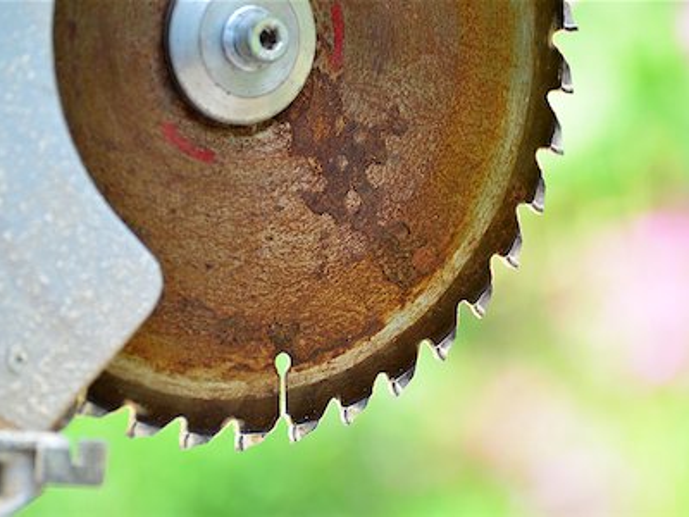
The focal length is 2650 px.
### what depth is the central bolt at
Looks like 86.9 cm.

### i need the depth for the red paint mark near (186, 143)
Approximately 88.2 cm.

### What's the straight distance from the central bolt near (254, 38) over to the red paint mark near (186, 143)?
About 4.3 cm, straight-line.

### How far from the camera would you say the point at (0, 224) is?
79.5 cm, roughly.

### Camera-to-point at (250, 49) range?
The point at (250, 49) sits about 87.1 cm away.

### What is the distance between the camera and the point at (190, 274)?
The depth is 88.7 cm.

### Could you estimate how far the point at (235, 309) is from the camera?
The point at (235, 309) sits about 90.5 cm away.

